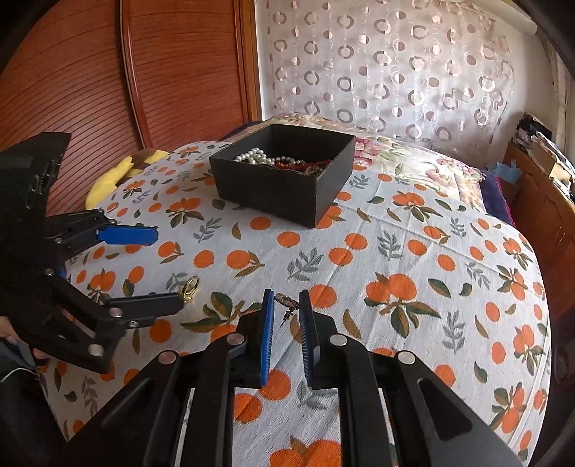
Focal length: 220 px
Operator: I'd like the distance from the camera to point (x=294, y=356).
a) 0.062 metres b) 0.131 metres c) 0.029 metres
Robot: b
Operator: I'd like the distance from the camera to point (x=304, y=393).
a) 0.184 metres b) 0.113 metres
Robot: b
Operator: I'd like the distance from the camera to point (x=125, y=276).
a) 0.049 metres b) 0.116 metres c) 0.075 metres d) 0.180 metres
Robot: d
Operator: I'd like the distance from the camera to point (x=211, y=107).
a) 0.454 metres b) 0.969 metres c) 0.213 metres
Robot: b
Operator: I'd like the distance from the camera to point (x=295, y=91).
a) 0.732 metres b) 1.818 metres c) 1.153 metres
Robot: b
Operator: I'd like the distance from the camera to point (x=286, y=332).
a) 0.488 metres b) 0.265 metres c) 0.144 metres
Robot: c
